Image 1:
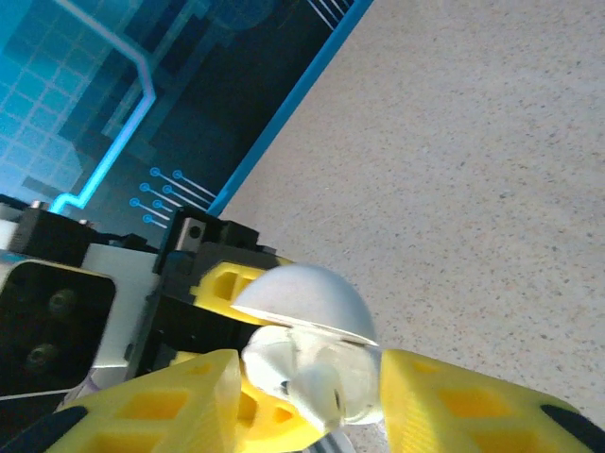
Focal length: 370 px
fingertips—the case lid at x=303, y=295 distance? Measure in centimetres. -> 1.8 cm
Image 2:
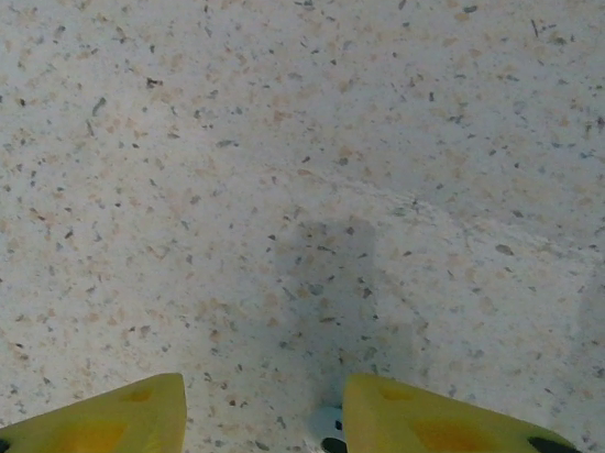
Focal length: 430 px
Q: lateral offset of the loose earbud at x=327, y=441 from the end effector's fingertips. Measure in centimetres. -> 1.8 cm right
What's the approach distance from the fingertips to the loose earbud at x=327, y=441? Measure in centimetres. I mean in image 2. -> 1.1 cm
